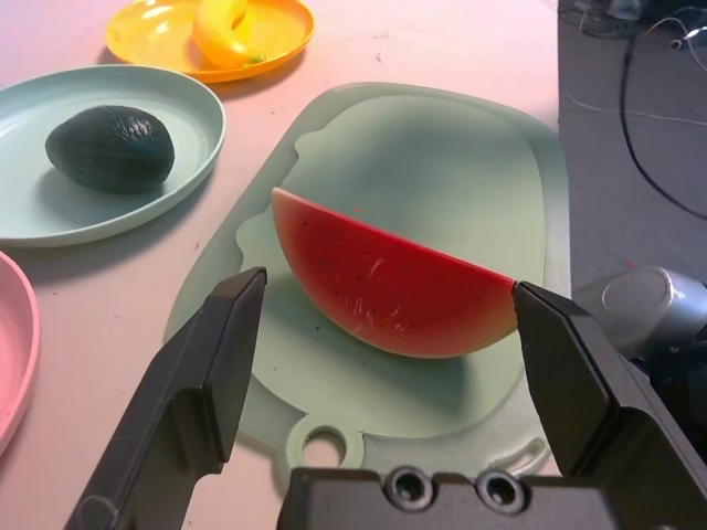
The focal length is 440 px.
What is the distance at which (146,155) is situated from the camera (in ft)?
0.853

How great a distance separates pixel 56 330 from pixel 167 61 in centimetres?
28.2

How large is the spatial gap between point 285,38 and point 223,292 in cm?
39.7

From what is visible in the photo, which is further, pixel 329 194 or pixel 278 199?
pixel 329 194

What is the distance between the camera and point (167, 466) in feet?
0.243

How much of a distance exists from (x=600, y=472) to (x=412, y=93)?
35.3 cm

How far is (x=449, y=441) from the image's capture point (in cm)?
18.5

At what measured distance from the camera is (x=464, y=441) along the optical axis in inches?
7.31

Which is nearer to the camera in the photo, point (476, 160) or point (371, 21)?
point (476, 160)

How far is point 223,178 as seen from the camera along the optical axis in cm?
29.8

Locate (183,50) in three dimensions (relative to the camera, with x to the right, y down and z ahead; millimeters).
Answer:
(-160, -206, 409)

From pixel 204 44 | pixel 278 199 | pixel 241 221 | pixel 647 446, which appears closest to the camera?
pixel 647 446

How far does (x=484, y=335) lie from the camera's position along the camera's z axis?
0.546 ft

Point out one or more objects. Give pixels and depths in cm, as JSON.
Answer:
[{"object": "curved banana", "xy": [224, 34], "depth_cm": 38.1}]

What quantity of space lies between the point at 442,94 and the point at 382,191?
0.144 metres

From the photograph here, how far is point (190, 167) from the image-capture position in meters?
0.295

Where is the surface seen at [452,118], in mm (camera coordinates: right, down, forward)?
(80, -120, 351)

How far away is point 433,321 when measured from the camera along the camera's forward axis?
0.172 metres
